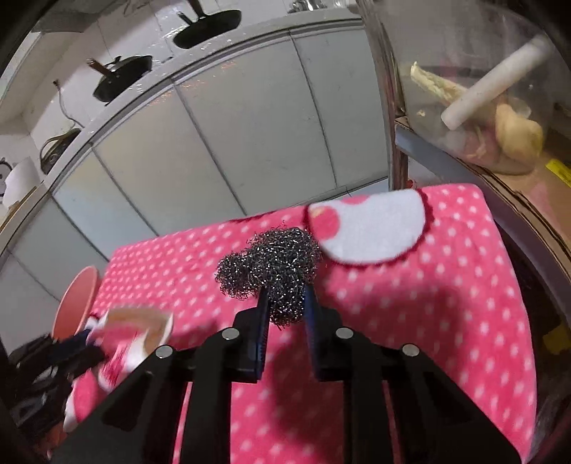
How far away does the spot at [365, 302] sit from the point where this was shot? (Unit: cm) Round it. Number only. 14
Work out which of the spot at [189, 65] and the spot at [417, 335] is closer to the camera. spot at [417, 335]
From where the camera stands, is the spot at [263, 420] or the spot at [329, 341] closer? spot at [329, 341]
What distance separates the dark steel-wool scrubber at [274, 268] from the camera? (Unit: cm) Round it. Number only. 13
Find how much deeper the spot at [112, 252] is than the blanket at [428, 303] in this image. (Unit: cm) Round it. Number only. 71
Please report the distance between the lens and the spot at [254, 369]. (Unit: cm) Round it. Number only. 6
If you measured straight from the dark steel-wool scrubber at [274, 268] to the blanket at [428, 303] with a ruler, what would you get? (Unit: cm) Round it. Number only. 11
